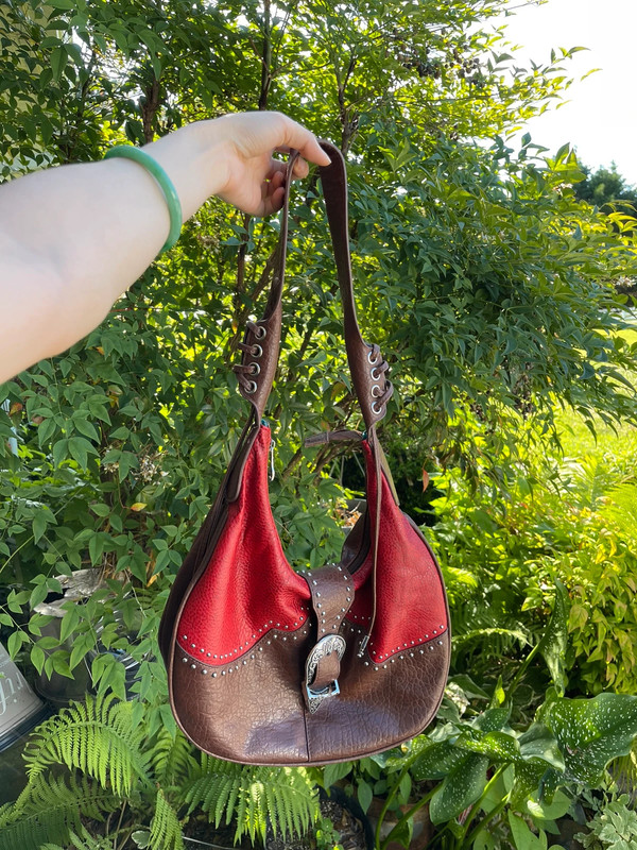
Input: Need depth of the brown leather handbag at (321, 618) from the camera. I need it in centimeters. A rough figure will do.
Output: 99 cm
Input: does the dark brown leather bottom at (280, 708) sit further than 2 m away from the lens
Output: No
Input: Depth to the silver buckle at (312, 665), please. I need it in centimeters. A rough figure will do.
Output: 99 cm
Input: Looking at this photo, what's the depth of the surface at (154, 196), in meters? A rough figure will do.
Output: 0.76 m
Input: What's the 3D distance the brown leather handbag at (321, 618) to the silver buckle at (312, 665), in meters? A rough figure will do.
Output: 0.05 m
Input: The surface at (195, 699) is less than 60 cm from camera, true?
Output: No
